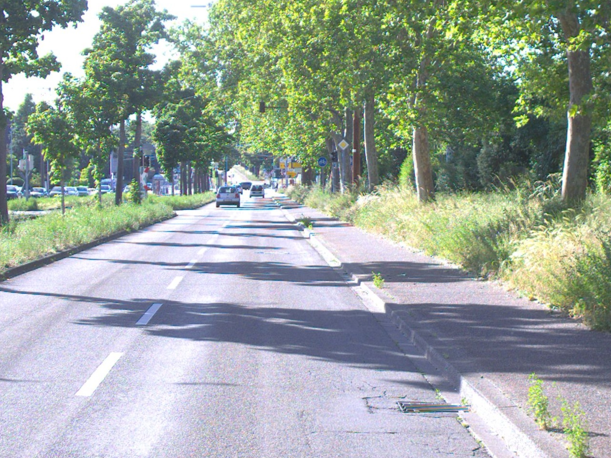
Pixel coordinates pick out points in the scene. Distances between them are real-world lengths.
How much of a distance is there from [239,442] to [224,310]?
964 cm

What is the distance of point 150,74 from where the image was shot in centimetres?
6413

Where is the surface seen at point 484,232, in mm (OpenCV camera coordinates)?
(2906, 50, 26870)

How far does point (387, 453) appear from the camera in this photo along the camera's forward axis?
9243 millimetres

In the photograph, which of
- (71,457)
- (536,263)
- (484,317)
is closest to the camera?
(71,457)

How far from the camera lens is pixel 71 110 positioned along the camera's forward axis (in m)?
45.3

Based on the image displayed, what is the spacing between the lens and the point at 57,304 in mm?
20167

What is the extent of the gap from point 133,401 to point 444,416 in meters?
2.20

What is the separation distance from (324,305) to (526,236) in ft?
12.2

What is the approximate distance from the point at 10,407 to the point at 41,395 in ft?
2.40

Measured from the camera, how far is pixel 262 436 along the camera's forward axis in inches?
394

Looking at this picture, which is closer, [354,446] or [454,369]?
[354,446]

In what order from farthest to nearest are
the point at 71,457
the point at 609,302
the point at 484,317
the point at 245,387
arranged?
the point at 484,317 → the point at 609,302 → the point at 245,387 → the point at 71,457

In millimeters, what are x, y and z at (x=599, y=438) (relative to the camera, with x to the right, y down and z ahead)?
(1498, 1064, 8465)

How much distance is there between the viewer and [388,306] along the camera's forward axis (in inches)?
783

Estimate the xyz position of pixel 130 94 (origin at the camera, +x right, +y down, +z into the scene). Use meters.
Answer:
(-5.89, -4.49, 55.53)

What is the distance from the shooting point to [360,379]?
1294 centimetres

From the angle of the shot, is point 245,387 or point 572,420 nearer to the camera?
point 572,420

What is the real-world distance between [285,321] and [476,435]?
776 centimetres

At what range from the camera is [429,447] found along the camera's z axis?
9681 mm

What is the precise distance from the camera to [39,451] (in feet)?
30.8

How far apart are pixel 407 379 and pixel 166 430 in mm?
3182

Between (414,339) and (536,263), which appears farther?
(536,263)
